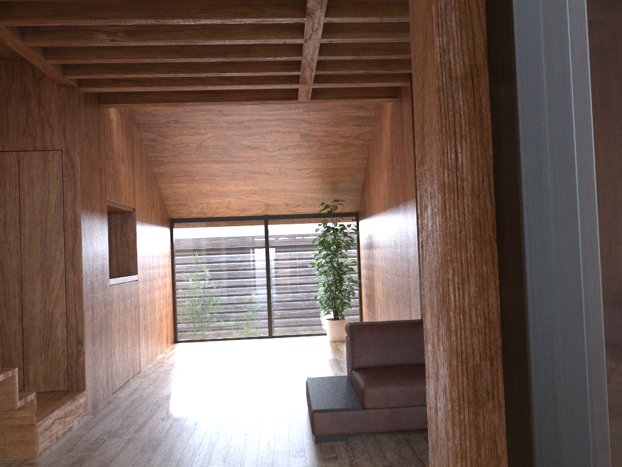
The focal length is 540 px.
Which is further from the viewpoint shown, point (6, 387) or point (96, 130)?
point (96, 130)

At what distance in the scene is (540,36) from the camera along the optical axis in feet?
1.65

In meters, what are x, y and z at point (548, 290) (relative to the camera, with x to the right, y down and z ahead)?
(0.21, 0.05, 0.49)

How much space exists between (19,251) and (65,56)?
1.39m

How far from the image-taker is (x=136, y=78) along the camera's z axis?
12.6 feet

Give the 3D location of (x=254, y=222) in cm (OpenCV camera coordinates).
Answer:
(-84, -17, 686)

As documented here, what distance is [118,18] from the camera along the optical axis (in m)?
2.76

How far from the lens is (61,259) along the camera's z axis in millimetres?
3747

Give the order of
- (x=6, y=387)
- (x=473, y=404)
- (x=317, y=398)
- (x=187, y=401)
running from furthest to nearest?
(x=187, y=401), (x=317, y=398), (x=6, y=387), (x=473, y=404)

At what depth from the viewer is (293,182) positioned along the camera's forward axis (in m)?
6.32

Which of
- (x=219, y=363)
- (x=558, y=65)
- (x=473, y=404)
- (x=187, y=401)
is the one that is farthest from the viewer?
(x=219, y=363)

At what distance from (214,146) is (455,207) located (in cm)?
540

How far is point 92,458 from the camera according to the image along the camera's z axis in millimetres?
2911

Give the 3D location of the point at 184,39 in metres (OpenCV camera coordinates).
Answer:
(-0.77, -1.12, 3.06)

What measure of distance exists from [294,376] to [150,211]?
2.45 meters

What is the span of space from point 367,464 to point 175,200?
14.9 ft

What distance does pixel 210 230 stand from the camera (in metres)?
6.82

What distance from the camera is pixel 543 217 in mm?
496

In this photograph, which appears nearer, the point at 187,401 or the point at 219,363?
the point at 187,401

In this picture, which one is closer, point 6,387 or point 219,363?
point 6,387

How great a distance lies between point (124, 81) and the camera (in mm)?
3842

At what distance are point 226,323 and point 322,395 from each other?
12.1 ft

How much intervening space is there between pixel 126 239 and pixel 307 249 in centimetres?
243
